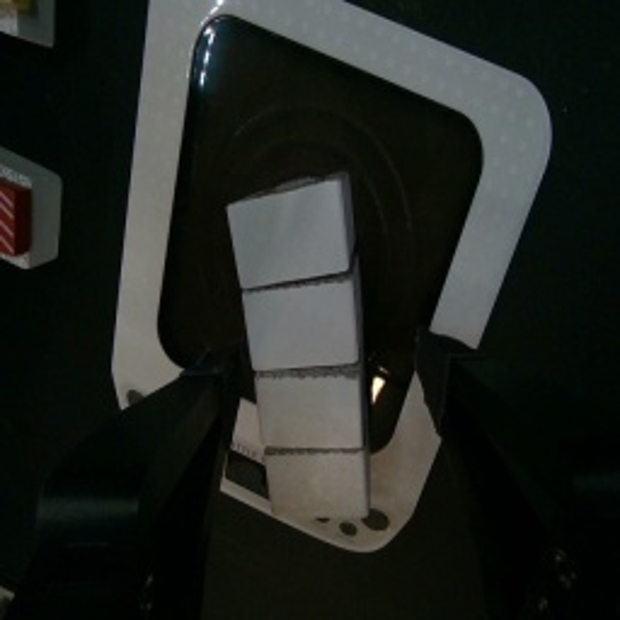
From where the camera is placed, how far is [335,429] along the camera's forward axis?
0.130m

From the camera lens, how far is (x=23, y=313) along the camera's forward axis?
0.705ft

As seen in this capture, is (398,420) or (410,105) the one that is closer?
(410,105)

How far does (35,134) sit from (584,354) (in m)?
0.274

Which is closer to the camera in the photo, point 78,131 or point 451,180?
point 451,180

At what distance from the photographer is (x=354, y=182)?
14.9cm

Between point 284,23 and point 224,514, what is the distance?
0.196 metres

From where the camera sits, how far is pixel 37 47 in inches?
6.96

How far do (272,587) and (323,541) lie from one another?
0.148 ft

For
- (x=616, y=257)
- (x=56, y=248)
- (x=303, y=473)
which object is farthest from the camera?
(x=56, y=248)

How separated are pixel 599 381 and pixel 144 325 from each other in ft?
0.683

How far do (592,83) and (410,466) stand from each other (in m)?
0.138

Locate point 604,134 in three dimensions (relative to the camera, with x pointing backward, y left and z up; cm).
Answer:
(-15.1, -11.8, 5.3)

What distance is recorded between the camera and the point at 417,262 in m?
0.151

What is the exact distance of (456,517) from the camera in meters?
0.194

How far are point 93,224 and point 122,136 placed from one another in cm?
3.8

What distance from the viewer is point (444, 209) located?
14.4cm

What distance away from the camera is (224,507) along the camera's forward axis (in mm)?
224

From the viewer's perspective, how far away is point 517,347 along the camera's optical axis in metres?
0.176

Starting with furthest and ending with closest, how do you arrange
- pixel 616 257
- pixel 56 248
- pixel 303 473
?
pixel 56 248
pixel 616 257
pixel 303 473

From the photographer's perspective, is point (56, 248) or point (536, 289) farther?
point (56, 248)

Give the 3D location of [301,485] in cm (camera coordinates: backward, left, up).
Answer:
(-13.7, 0.3, -4.7)

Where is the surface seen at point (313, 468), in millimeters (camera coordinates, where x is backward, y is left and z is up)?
(-135, -1, -42)
